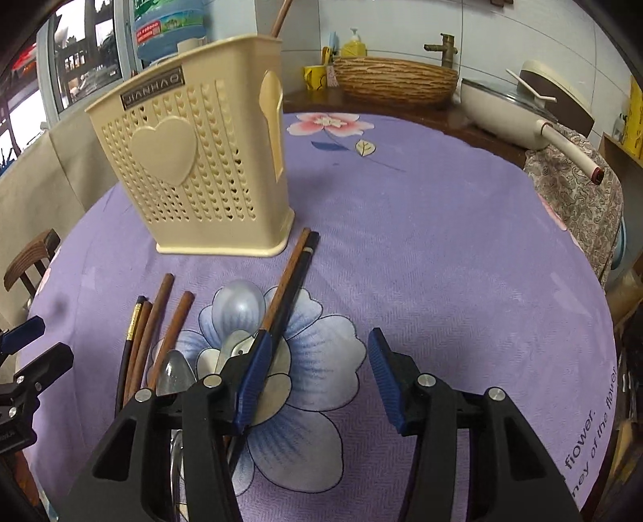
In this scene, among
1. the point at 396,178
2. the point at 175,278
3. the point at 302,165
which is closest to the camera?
the point at 175,278

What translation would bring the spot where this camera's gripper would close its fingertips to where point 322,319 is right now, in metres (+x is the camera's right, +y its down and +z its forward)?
(0.000, -0.007, 0.023)

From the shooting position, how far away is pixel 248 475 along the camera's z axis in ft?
0.298

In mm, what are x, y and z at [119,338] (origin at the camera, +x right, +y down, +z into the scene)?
(-160, 54, 143)

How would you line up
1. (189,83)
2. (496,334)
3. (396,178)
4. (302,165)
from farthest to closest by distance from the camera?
(302,165) > (396,178) > (496,334) > (189,83)

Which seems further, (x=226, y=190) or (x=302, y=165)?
(x=302, y=165)

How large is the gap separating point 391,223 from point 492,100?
484 mm

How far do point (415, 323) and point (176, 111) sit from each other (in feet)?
0.628

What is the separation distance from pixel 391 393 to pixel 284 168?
17.0 cm

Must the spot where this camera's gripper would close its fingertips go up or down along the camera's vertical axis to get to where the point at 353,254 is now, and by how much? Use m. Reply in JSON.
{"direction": "up", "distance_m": 0.049}

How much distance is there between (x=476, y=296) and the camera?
0.487ft

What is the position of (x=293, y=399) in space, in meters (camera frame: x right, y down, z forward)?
(-0.015, 0.069, 0.120)

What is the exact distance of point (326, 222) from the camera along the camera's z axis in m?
0.213

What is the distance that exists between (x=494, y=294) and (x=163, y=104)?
24.9 centimetres

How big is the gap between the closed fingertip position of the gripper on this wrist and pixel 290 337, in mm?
25

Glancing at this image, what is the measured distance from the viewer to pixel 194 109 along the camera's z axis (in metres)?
0.100

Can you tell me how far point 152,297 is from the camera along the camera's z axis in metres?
0.169

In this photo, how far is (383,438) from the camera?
102 millimetres

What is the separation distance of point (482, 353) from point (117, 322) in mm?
271

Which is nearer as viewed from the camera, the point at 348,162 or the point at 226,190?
the point at 226,190

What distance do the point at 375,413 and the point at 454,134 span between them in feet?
1.938

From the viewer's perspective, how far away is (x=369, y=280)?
0.553 feet

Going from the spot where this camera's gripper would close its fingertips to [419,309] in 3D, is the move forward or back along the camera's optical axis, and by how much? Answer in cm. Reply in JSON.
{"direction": "forward", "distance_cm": 2.0}

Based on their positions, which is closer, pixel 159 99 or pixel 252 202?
pixel 159 99

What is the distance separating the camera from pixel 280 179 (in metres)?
0.174

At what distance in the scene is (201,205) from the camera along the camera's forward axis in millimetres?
158

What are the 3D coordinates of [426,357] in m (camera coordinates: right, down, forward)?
(0.061, 0.050, 0.128)
